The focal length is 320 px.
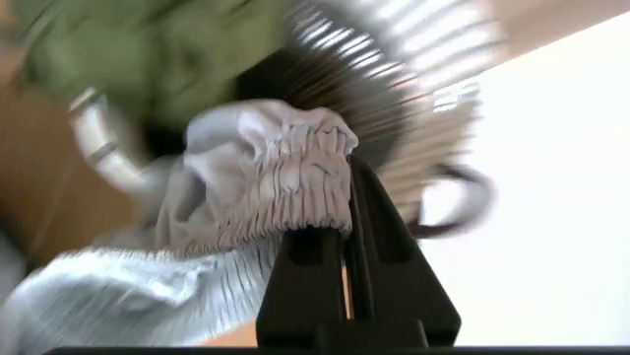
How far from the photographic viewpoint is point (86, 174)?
1.871 ft

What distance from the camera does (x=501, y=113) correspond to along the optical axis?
711mm

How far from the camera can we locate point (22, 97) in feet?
1.705

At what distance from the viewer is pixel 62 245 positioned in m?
0.571

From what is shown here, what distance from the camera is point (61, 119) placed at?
0.542 m

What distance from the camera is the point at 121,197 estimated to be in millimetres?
595
